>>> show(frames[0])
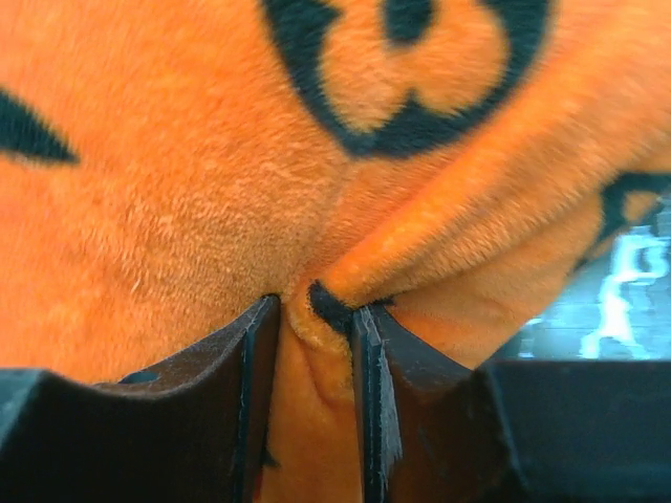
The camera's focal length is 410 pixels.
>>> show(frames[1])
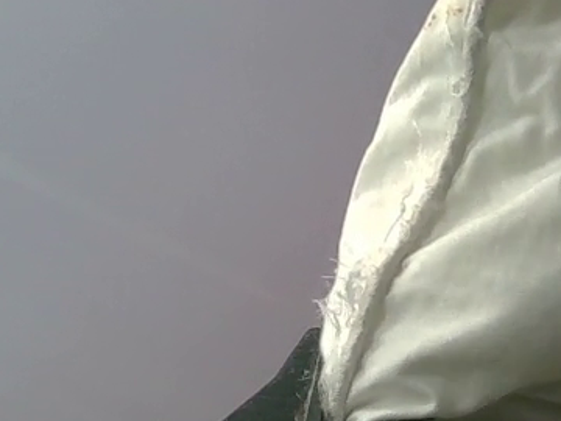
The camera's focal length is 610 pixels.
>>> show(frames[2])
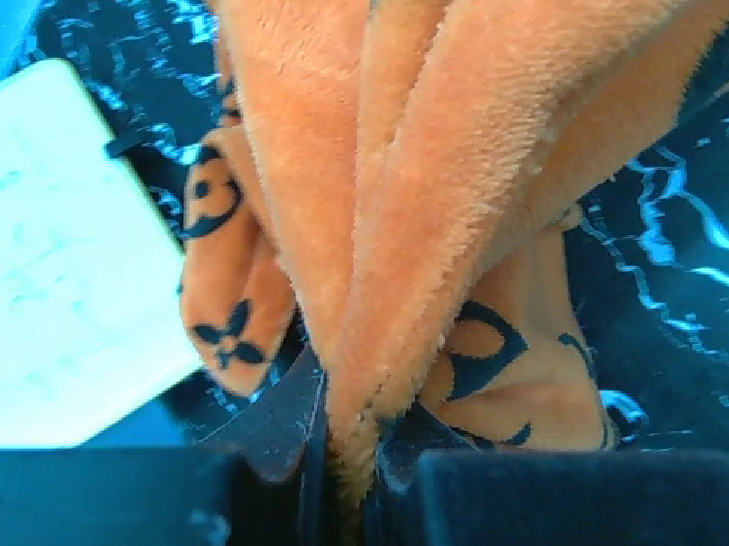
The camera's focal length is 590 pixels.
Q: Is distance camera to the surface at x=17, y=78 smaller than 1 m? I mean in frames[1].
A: yes
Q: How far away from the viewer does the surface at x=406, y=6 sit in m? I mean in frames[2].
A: Relative to the camera, the surface at x=406, y=6 sits at a depth of 0.098 m.
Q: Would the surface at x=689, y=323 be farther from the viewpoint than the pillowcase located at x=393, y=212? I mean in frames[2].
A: yes
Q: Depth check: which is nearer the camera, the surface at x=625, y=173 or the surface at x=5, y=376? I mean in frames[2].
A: For the surface at x=625, y=173 versus the surface at x=5, y=376, closer to the camera is the surface at x=625, y=173.
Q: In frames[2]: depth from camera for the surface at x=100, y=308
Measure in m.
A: Relative to the camera, the surface at x=100, y=308 sits at a depth of 0.422 m.
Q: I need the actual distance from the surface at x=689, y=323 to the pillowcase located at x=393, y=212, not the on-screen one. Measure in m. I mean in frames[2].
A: The pillowcase located at x=393, y=212 lies at a distance from the surface at x=689, y=323 of about 0.272 m.
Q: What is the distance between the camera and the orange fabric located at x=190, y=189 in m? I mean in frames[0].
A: Relative to the camera, the orange fabric located at x=190, y=189 sits at a depth of 0.118 m.
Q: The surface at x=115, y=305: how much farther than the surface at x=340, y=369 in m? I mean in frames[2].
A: The surface at x=115, y=305 sits deeper in the scene than the surface at x=340, y=369, by 0.325 m.
